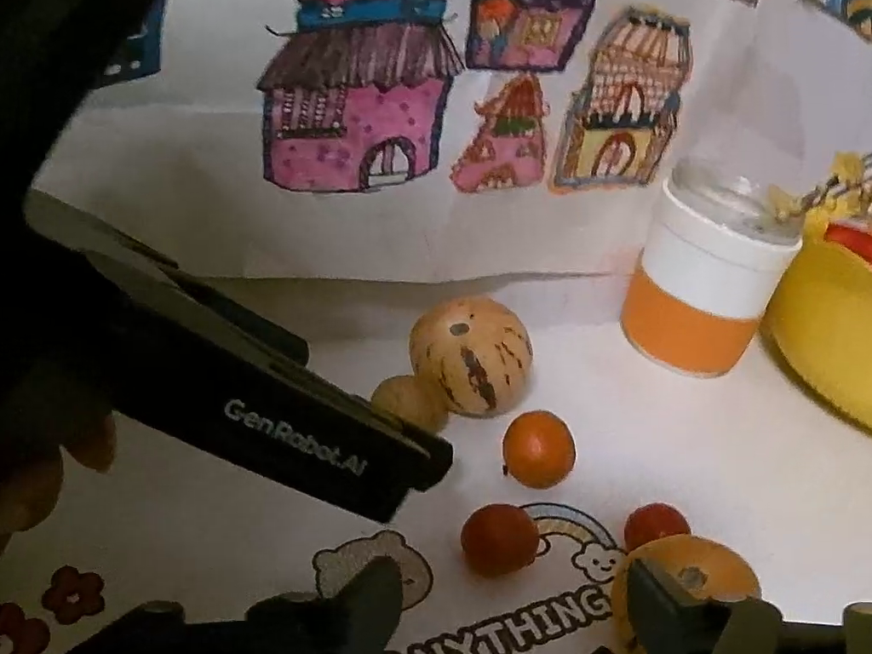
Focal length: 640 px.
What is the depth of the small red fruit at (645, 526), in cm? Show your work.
Real size ≈ 2.2 cm
Endpoints: (624, 533), (682, 515)
Size in pixels = √((682 − 624)² + (533 − 515)²) = 61 px
Depth = focal length × real size / size in pixels = 640 × 2.2 / 61 = 23.1 cm
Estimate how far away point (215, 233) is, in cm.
22.5
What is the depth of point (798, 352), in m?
0.358
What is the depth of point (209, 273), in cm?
23.2
